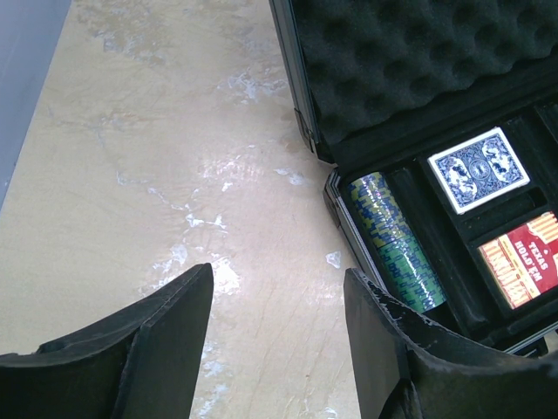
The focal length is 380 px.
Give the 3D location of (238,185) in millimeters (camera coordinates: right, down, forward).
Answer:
(-42, -25, 397)

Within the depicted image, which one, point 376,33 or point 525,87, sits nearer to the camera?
point 376,33

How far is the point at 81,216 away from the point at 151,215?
0.069m

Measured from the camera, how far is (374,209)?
0.347 m

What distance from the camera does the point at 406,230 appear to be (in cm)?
34.5

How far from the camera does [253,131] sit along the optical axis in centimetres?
41.2

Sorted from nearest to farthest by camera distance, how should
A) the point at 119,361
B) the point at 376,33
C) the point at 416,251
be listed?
the point at 119,361
the point at 376,33
the point at 416,251

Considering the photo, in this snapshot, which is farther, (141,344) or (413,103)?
(413,103)

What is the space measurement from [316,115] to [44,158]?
28.8 cm

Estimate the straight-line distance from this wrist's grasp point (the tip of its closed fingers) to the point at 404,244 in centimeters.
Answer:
22.3

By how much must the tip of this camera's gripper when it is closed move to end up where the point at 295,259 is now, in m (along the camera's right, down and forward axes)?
(0.017, 0.025, 0.231)

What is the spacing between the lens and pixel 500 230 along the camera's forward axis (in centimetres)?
36.7

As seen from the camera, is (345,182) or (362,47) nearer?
(362,47)

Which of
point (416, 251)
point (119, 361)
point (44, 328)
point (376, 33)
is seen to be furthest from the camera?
point (44, 328)

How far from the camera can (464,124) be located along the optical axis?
1.224 ft

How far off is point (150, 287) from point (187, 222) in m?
0.072

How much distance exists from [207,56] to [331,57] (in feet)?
0.607

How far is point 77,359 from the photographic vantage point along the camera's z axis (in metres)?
0.063

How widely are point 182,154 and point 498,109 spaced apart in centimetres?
33.3

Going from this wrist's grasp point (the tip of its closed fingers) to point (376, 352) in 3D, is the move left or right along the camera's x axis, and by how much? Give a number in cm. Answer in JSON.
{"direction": "right", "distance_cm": 2.3}

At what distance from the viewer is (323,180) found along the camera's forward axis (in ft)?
1.311

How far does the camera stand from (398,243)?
339mm

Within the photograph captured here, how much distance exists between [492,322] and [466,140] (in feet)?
0.604

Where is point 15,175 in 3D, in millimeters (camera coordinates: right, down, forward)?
(-271, -34, 396)

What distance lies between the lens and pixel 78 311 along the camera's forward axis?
36.5cm

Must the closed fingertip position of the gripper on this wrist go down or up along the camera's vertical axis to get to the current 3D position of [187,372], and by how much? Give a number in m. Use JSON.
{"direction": "down", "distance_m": 0.024}

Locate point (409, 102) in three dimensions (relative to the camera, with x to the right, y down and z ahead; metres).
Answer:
(0.125, -0.102, 0.354)
